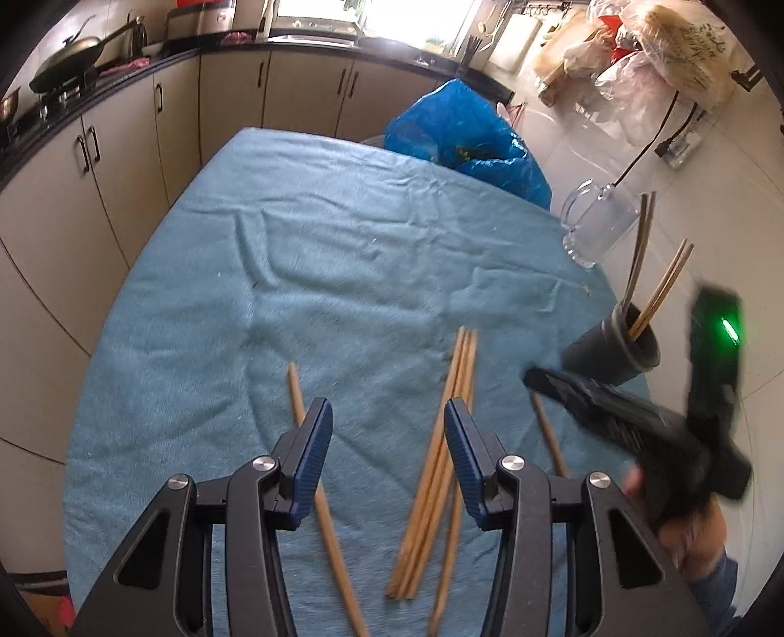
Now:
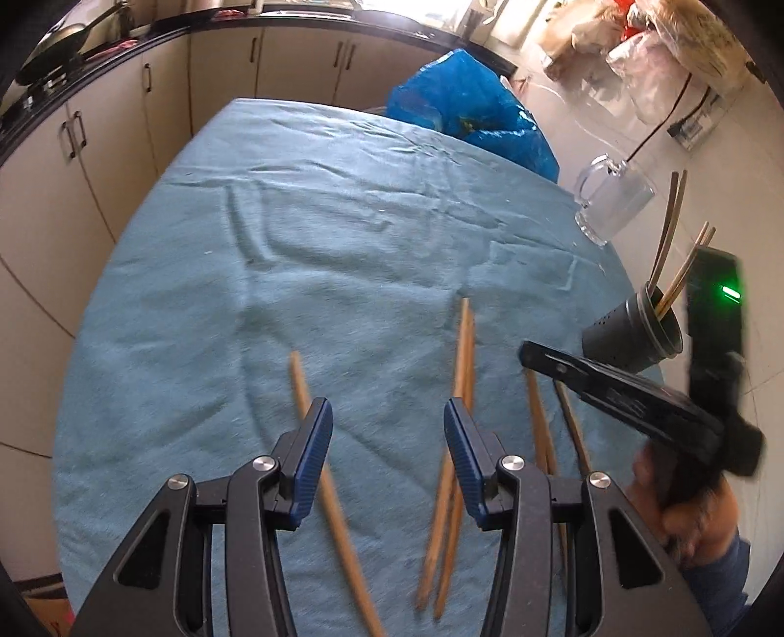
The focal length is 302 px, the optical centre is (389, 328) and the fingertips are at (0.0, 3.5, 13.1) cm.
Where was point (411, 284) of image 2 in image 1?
[397, 307]
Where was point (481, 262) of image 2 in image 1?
[464, 287]
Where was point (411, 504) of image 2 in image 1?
[390, 499]
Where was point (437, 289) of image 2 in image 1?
[420, 312]
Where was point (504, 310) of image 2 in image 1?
[483, 331]
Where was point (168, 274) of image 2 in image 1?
[182, 291]
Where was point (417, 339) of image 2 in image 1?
[399, 355]
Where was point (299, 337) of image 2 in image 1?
[296, 351]
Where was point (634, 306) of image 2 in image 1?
[609, 323]
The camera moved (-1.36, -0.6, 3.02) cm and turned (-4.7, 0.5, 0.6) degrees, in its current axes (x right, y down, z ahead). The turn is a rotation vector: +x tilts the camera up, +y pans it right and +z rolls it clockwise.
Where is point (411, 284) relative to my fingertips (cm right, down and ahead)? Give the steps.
In image 1: (397, 307)
Lens distortion: small
Corrected for the turn = (397, 307) rotated by (4.7, -0.5, -0.6) degrees = (394, 282)
Disparity in x = 394 - 411 = -17 px
Pixels from centre = 394 - 389 = 5 px
Depth = (focal length · move right - pixels from centre · move ahead) / disparity = (302 · (-1.36) - 5 · 3.02) / (-17) = (-410.72 - 15.1) / (-17) = -425.82 / (-17) = 25.0 cm
Right of the camera = (x - centre x) · depth / focal length = (411 - 389) · 25.0 / 302 = 1.8 cm
Down from the camera = (y - centre y) · depth / focal length = (284 - 328) · 25.0 / 302 = -3.6 cm
Offset = (right, down, depth) - fingertips = (1.8, -3.6, 25.0) - (0.0, 3.5, 13.1) = (1.8, -7.1, 11.9) cm
Would closing now pinch that exact spot? no
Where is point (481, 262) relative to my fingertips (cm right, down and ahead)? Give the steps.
In image 1: (464, 287)
Lens distortion: too large to triangulate
Estimated depth ≈ 28.5 cm
Right of the camera ≈ 9.1 cm
Down from the camera ≈ -6.5 cm
Offset = (right, down, depth) - fingertips = (9.1, -6.5, 28.5) - (0.0, 3.5, 13.1) = (9.1, -10.0, 15.4) cm
Would closing now pinch that exact spot? no
